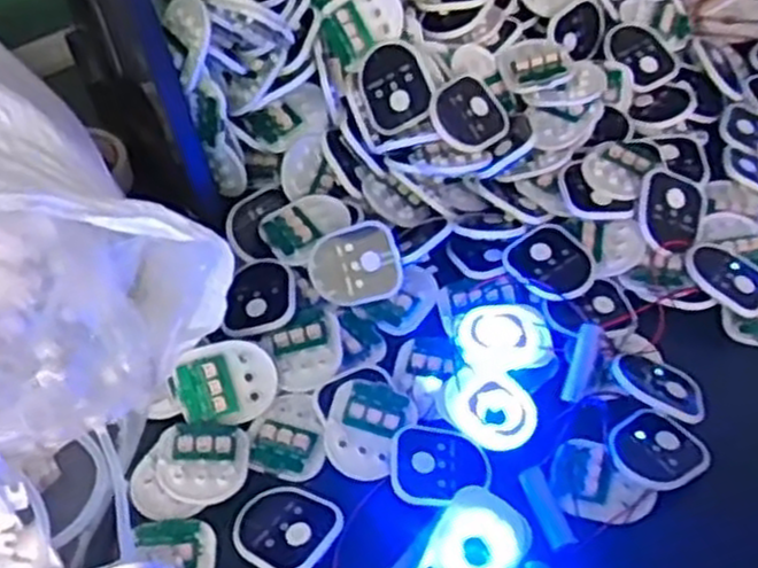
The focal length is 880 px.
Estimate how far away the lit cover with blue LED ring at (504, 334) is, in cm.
54.2
